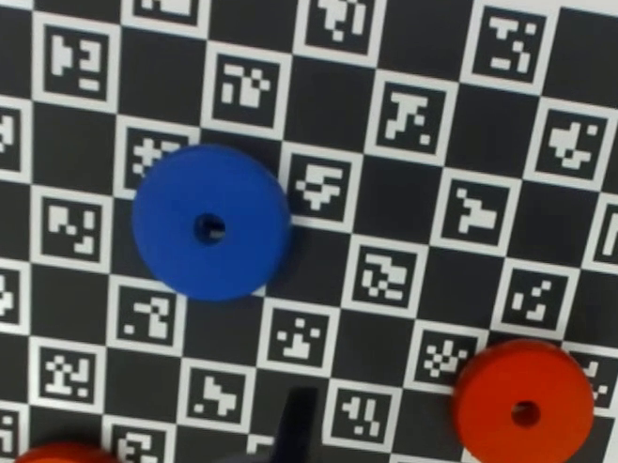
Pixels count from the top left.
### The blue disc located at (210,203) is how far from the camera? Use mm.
162 mm

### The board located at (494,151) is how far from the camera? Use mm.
169 mm

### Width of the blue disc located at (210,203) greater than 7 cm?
No

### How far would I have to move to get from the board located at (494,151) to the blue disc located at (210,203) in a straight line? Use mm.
70 mm

